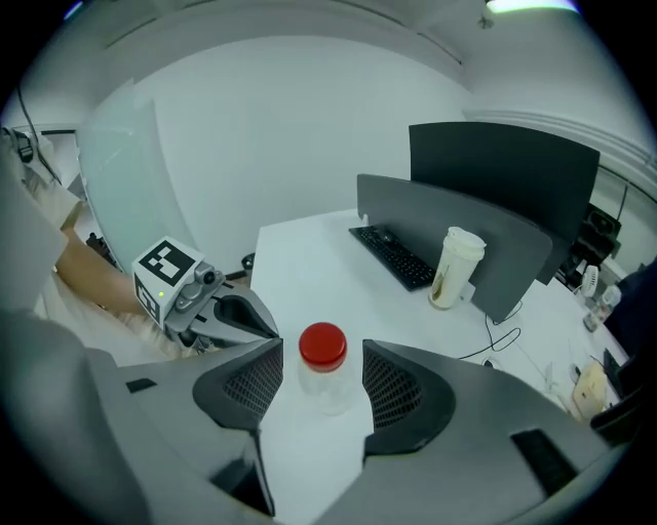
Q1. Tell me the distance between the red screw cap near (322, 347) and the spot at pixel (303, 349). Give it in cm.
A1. 1.3 cm

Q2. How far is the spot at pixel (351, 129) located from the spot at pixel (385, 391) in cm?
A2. Close to 181.2 cm.

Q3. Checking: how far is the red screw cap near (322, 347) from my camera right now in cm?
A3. It's about 9.2 cm away.

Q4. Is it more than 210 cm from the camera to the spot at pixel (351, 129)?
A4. no

